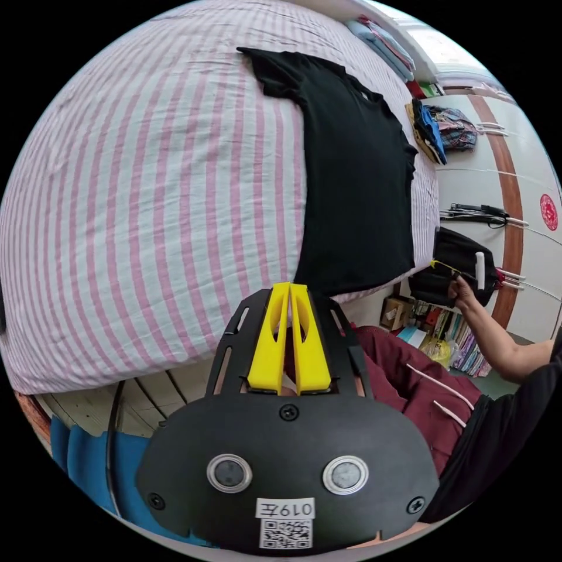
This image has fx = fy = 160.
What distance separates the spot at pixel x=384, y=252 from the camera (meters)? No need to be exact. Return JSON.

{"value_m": 0.48}

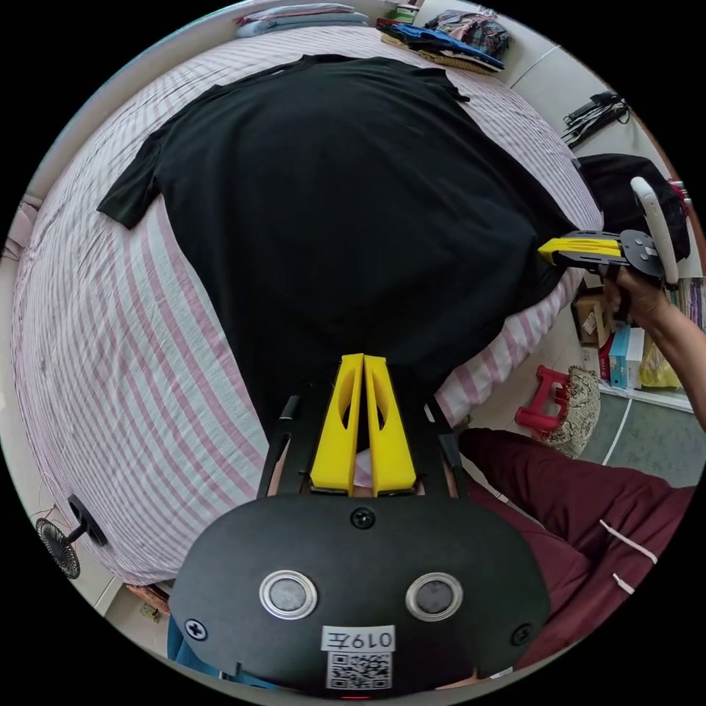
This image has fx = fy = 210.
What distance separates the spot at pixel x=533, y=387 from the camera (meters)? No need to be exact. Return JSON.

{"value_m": 1.06}

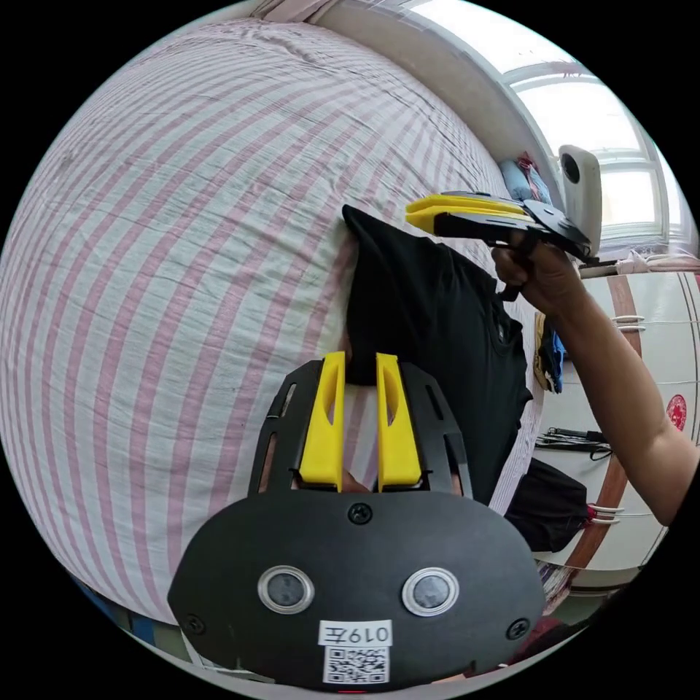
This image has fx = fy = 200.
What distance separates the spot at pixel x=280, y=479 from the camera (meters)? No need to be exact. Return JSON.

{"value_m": 0.06}

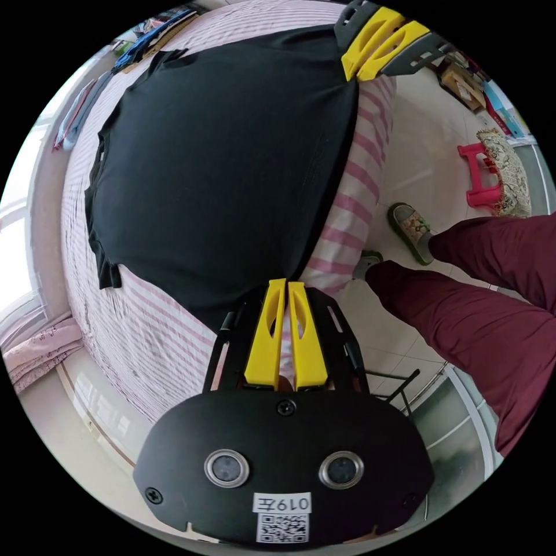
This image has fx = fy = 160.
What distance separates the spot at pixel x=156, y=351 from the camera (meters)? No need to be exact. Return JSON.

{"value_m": 0.39}

